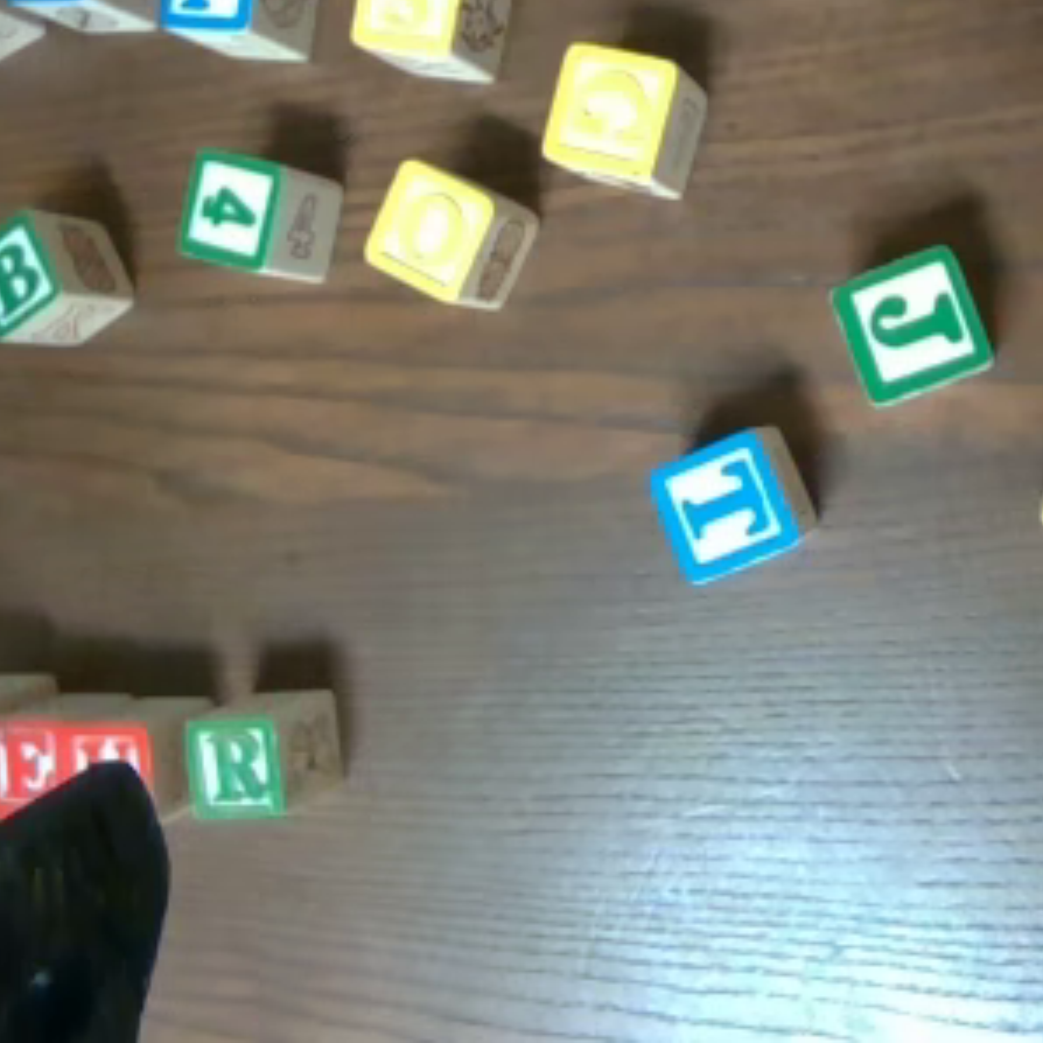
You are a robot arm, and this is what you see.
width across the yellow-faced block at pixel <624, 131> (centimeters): 3.7
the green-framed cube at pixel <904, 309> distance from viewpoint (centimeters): 26.4
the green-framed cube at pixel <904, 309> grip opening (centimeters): 3.0
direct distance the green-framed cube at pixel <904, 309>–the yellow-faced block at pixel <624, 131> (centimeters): 8.2
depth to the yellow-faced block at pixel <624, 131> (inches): 11.1
